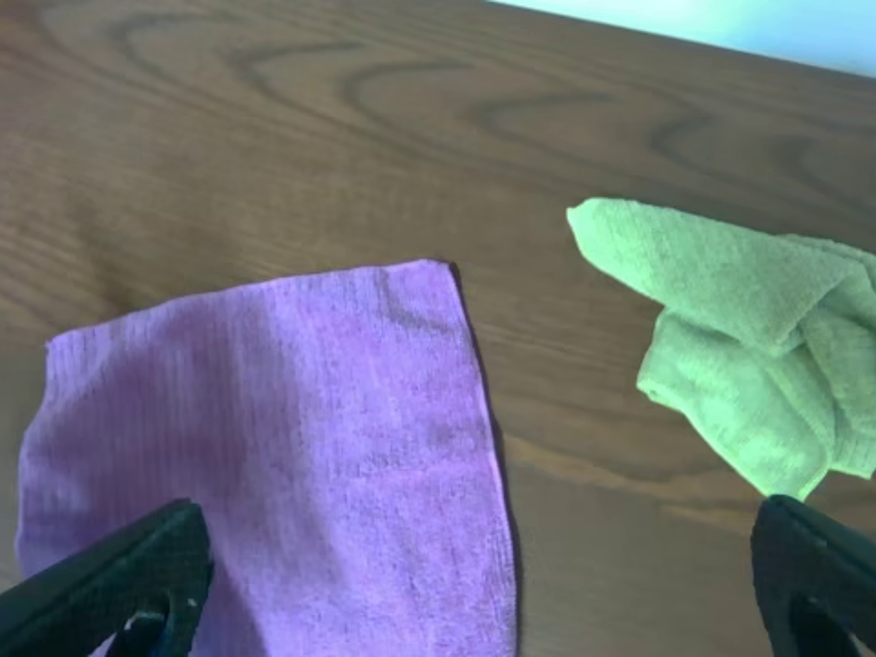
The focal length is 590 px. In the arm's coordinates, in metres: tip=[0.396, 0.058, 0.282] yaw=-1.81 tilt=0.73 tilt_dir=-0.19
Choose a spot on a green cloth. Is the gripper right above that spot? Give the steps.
Green cloth: pixel (814, 354)
Where the gripper would land: (492, 518)
Error right in the picture ≈ 0.195 m
Error up in the picture ≈ 0.096 m
Picture right, in the arm's axes = (cos(yaw), sin(yaw)) = (cos(-1.81), sin(-1.81)) = (-0.237, -0.972)
Picture up, in the arm's axes = (-sin(yaw), cos(yaw)) = (0.972, -0.237)
Move = error right × picture right + error up × picture up = 0.195 × (-0.237, -0.972) + 0.096 × (0.972, -0.237) = (0.047, -0.212) m
New position = tip + move = (0.396, 0.058) + (0.047, -0.212) = (0.443, -0.154) m
Length of the move = √(0.047² + (-0.212)²) = 0.217 m
Lined up (within 0.02 m)? 0.217 ≥ 0.02, so no
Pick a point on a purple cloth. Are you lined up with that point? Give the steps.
Purple cloth: pixel (276, 400)
Where the gripper would land: (492, 518)
Error right in the picture ≈ -0.145 m
Error up in the picture ≈ 0.074 m
Picture right, in the arm's axes = (cos(yaw), sin(yaw)) = (cos(-1.81), sin(-1.81)) = (-0.237, -0.972)
Picture up, in the arm's axes = (-sin(yaw), cos(yaw)) = (0.972, -0.237)
Move = error right × picture right + error up × picture up = -0.145 × (-0.237, -0.972) + 0.074 × (0.972, -0.237) = (0.106, 0.123) m
New position = tip + move = (0.396, 0.058) + (0.106, 0.123) = (0.502, 0.181) m
Length of the move = √(0.106² + 0.123²) = 0.162 m
Lined up (within 0.02 m)? 0.162 ≥ 0.02, so no
